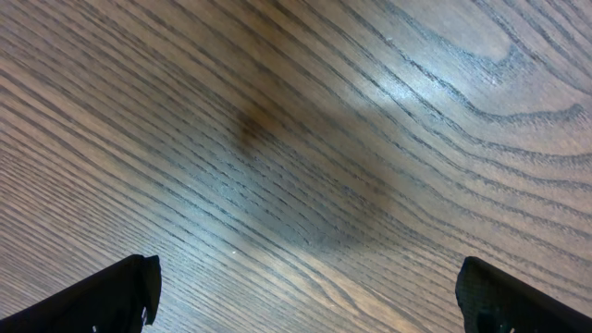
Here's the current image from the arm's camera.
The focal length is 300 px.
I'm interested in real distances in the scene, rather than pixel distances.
**Calculate the distance from pixel (562,166) to pixel (482,162). No need to be exact.**
3 cm.

**closer to camera: pixel (506,232) or pixel (205,32)?**
Pixel (205,32).

**Which one is more in the foreground, pixel (562,166) or pixel (426,305)?**
Pixel (562,166).

**Estimate how far from the lens pixel (482,162) is. No need to be exact.**
13 cm.

**Depth of pixel (450,169) from the viewer? No need to be exact.**
13 cm.

**Quick check: how far is pixel (506,232) from pixel (205,32)? No need to be exact.**
16 cm.

